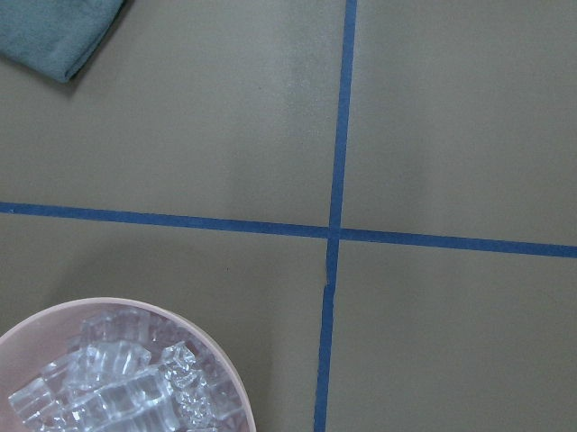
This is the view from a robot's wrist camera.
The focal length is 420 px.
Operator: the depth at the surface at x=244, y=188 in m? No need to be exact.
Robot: Close to 0.37 m.
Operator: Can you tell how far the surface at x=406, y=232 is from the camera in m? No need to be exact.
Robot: 0.36 m, roughly.
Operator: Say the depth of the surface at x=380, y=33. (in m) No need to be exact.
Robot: It's 0.38 m away.
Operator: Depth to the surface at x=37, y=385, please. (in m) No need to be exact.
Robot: It's about 0.31 m away.
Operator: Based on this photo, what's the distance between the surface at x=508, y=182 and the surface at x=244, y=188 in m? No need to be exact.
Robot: Somewhere around 0.23 m.
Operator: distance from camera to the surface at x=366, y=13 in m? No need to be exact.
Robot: Looks like 0.38 m.
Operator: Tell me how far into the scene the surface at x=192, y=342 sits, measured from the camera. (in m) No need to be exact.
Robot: 0.30 m, roughly.
